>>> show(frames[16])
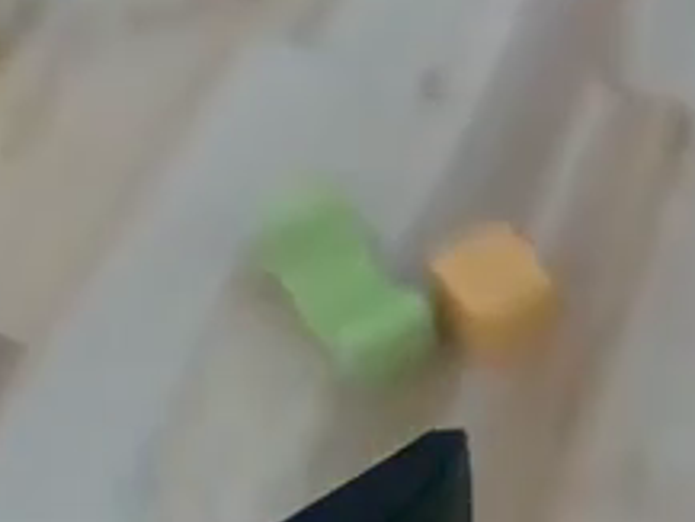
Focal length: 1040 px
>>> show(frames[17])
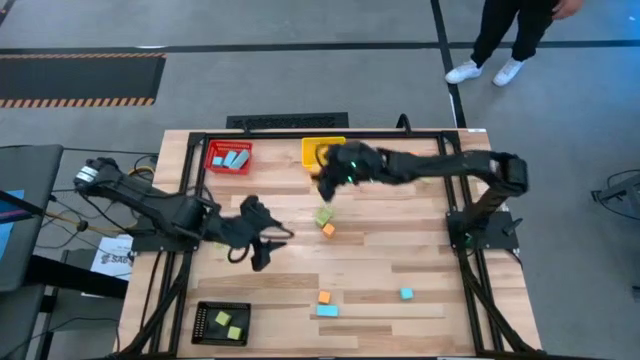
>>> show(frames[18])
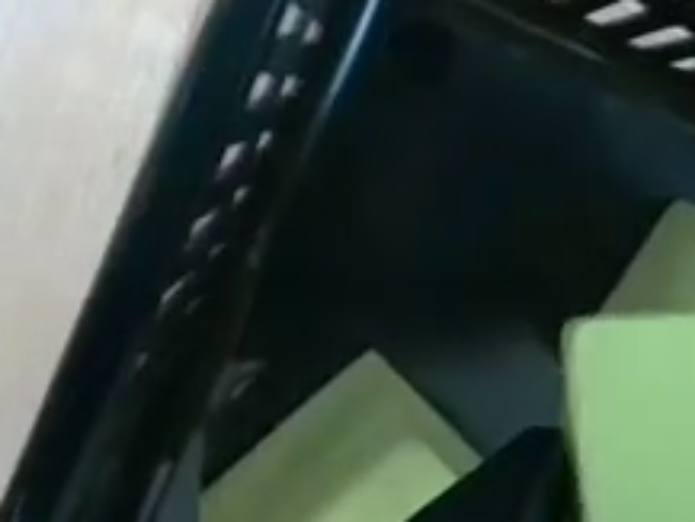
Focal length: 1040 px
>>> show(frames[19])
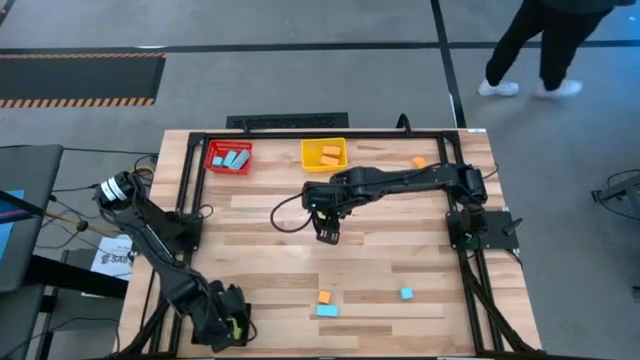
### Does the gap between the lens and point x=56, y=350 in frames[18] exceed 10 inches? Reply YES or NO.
NO

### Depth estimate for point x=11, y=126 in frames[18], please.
Around 5.6 inches

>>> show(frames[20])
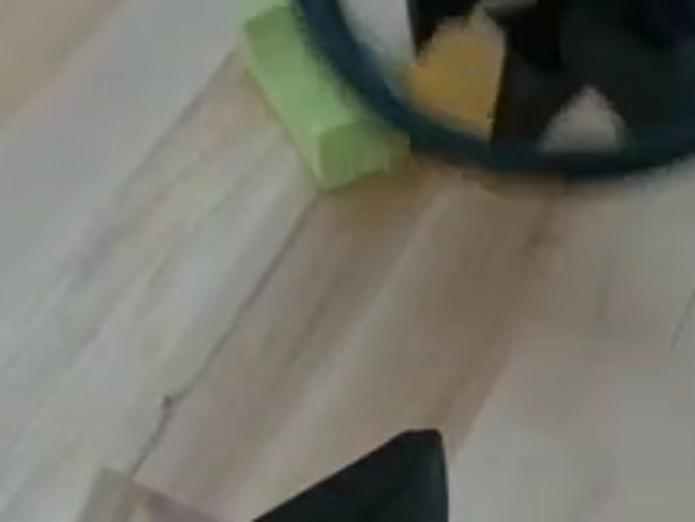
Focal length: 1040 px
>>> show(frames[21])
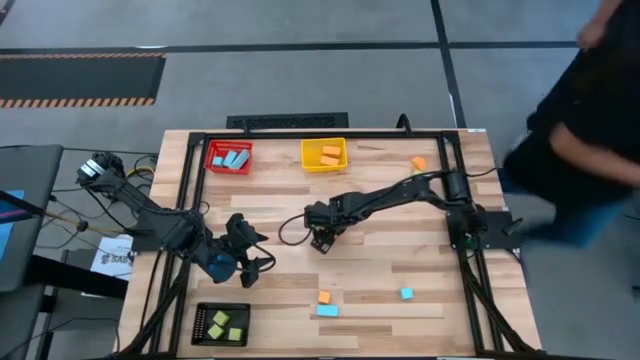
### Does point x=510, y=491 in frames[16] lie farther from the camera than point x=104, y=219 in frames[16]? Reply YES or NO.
NO

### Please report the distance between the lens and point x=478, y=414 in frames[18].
Around 6.1 inches

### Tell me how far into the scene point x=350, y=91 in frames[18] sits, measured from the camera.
Around 5.6 inches

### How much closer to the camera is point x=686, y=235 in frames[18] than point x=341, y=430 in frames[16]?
8.0 inches

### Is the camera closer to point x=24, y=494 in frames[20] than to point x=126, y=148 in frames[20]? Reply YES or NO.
YES

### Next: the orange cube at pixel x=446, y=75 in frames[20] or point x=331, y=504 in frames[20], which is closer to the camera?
Point x=331, y=504 in frames[20]

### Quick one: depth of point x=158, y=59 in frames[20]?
Around 14.8 inches

